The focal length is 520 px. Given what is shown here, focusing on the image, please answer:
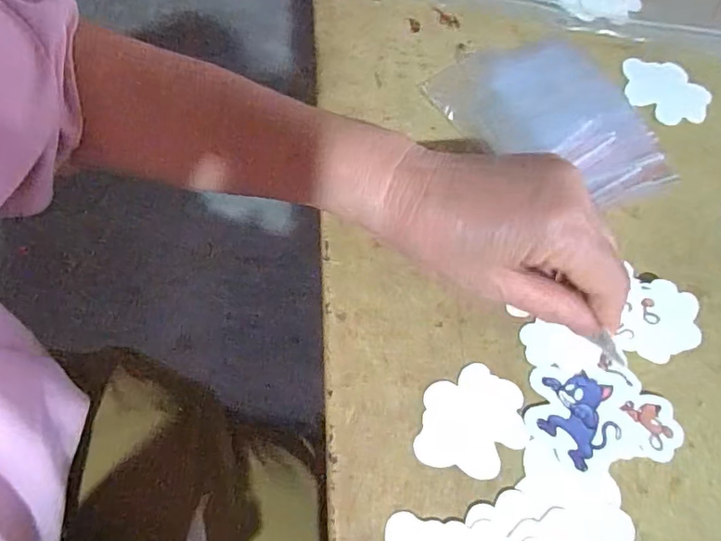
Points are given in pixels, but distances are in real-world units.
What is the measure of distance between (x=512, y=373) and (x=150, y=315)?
1.038ft

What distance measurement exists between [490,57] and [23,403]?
1.236 feet

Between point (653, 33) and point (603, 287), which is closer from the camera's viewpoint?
point (603, 287)

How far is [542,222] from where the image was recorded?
0.23 m

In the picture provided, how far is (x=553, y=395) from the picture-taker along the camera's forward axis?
0.942 feet

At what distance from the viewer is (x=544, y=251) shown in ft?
0.78

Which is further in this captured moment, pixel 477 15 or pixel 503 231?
pixel 477 15

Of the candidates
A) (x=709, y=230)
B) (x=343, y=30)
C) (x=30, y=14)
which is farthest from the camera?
(x=343, y=30)

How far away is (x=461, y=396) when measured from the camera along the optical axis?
0.28m

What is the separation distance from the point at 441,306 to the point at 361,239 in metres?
0.06

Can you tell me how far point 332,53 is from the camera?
38.5 centimetres

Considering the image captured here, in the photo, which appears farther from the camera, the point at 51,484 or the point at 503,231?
the point at 51,484

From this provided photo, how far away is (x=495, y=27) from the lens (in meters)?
0.40

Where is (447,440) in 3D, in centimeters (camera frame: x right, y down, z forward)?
(4.6, 9.0, 27.5)

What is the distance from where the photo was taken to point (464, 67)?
1.261 feet

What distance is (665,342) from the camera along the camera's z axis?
30.1 cm

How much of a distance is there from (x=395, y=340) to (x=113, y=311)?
0.28m

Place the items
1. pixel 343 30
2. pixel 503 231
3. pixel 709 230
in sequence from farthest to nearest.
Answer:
pixel 343 30, pixel 709 230, pixel 503 231

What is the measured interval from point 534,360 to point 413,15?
27.6cm

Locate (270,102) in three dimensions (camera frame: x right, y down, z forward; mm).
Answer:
(-49, -90, 280)

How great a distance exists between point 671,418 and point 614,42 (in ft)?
0.91

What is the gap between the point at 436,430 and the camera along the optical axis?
0.28 meters

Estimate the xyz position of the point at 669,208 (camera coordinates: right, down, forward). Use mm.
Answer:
(195, -39, 346)
